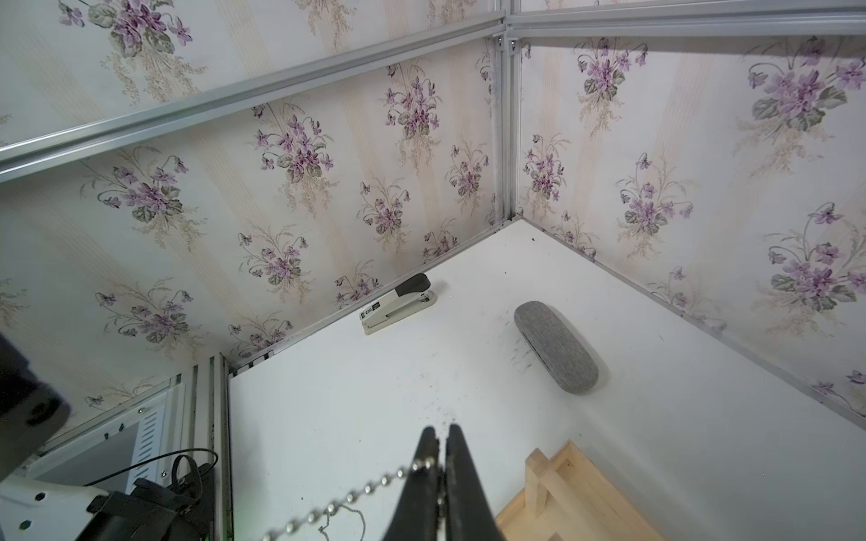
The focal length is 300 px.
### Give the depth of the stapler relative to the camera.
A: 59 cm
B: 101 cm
A

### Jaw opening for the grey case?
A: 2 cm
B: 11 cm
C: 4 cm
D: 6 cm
D

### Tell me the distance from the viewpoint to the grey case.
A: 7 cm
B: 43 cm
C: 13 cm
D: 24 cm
B

